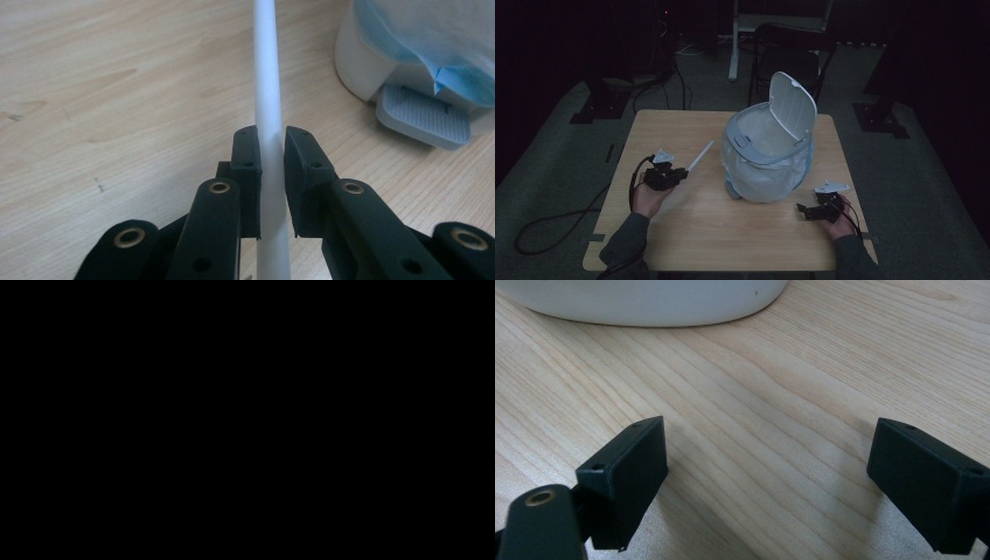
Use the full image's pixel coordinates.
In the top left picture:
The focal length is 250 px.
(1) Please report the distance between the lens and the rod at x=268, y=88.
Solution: 11.7 centimeters
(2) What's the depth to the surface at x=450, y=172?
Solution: 20.4 centimeters
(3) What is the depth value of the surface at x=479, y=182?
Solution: 20.2 centimeters
